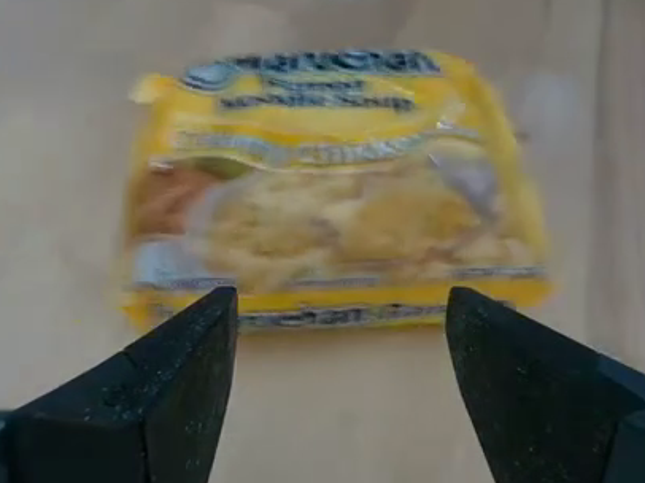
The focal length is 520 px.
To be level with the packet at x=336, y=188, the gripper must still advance 59 mm.
